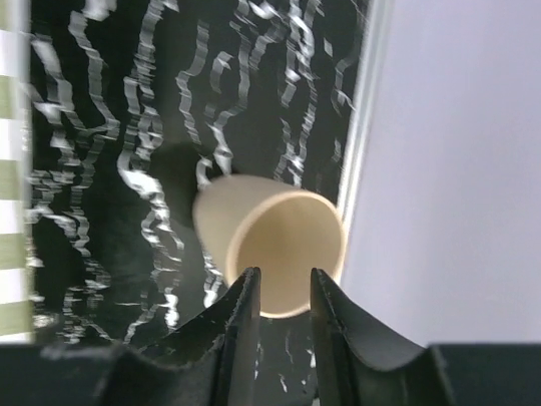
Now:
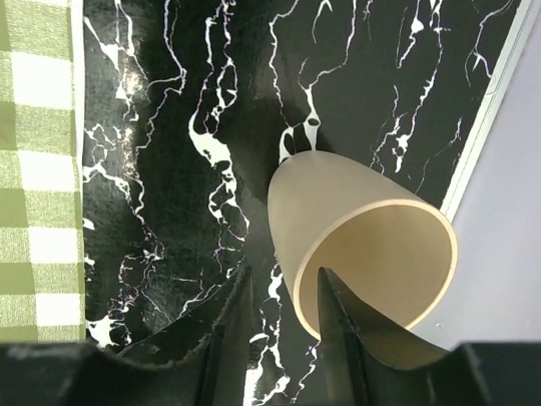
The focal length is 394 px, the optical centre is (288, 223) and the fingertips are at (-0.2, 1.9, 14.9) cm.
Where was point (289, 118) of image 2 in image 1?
[203, 152]
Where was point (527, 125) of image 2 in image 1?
[387, 142]
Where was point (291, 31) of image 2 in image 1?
[194, 83]
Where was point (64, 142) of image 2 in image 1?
[7, 189]
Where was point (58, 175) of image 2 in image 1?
[4, 220]
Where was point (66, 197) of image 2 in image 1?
[10, 239]
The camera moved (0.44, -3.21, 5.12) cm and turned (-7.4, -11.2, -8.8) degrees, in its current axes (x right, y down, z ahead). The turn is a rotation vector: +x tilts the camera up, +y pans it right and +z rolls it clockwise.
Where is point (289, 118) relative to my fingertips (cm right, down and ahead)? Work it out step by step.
Match in image 1: (203, 152)
Lens distortion: small
Without the rotation = (203, 152) rotated by (7.4, 11.2, 8.8) degrees = (295, 93)
Shift in y = 93 − 118 = -25 px
Pixels from centre = 93 − 223 = -130 px
Depth = (focal length × move down − pixels from centre × move ahead) ÷ shift = (394 × (-3.21) − (-130) × 5.12) ÷ (-25) = (-1264.74 − (-665.6)) ÷ (-25) = -599.14 ÷ (-25) = 24.0 cm
Right of the camera = (x − centre x) × depth ÷ focal length = (289 − 288) × 24.0 ÷ 394 = 0.1 cm
Down from the camera = (y − centre y) × depth ÷ focal length = (118 − 223) × 24.0 ÷ 394 = -6.4 cm
Offset = (right, down, depth) − fingertips = (0.1, -6.4, 24.0) − (-0.2, 1.9, 14.9) = (0.3, -8.3, 9.1) cm
Is that point where the fingertips would close? no
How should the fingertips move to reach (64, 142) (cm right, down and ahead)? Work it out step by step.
Match in image 1: (7, 189)
Lens distortion: small
Without the rotation = (7, 189) rotated by (7.4, 11.2, 8.8) degrees = (116, 110)
Shift in x = 116 − 64 = 52 px
Pixels from centre = 116 − 288 = -172 px
Depth = (focal length × move right − pixels from centre × move ahead) ÷ shift = (394 × 0.44 − (-172) × 5.12) ÷ 52 = (173.36 − (-880.64)) ÷ 52 = 1054 ÷ 52 = 20.3 cm
Right of the camera = (x − centre x) × depth ÷ focal length = (64 − 288) × 20.3 ÷ 394 = -11.5 cm
Down from the camera = (y − centre y) × depth ÷ focal length = (142 − 223) × 20.3 ÷ 394 = -4.2 cm
Offset = (right, down, depth) − fingertips = (-11.5, -4.2, 20.3) − (-0.2, 1.9, 14.9) = (-11.3, -6.1, 5.4) cm
Is that point where the fingertips would close? no
